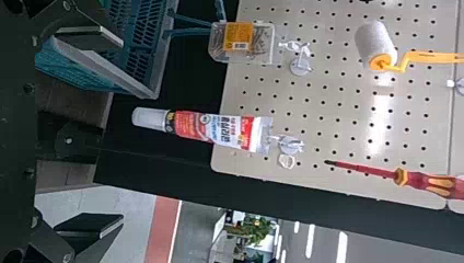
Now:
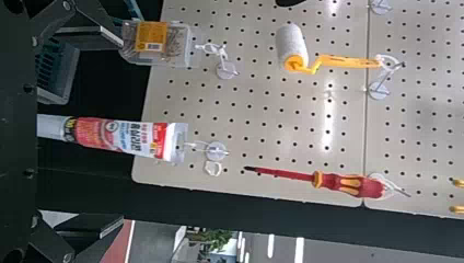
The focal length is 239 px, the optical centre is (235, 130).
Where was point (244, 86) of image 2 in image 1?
[318, 82]
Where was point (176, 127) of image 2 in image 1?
[261, 121]
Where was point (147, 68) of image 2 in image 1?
[224, 65]
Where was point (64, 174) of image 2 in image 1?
[149, 161]
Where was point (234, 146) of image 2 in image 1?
[308, 141]
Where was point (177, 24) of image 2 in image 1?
[262, 24]
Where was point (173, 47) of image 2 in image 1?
[258, 46]
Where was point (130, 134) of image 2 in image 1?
[221, 126]
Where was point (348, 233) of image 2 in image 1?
[426, 236]
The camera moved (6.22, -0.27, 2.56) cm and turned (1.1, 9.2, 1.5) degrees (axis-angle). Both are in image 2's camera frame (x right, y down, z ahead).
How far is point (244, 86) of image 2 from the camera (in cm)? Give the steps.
Same point in image 1: (318, 82)
Lens distortion: small
Without the rotation = (318, 82) rotated by (-1.1, -9.2, -1.5) degrees = (276, 87)
Disparity in x = 276 - 244 = 32 px
Pixels from centre = 276 - 235 = 41 px
Depth = (focal length * move right - pixels from centre * move ahead) / disparity = (239 * 6.22 - 41 * 2.56) / 32 = (1486.58 - 104.96) / 32 = 1381.62 / 32 = 43.2 cm
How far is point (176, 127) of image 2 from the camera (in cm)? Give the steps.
Same point in image 1: (261, 121)
Lens distortion: small
Without the rotation = (261, 121) rotated by (-1.1, -9.2, -1.5) degrees = (222, 125)
Disparity in x = 222 - 176 = 46 px
Pixels from centre = 222 - 235 = -13 px
Depth = (focal length * move right - pixels from centre * move ahead) / disparity = (239 * 6.22 - (-13) * 2.56) / 46 = (1486.58 - (-33.28)) / 46 = 1519.86 / 46 = 33.0 cm
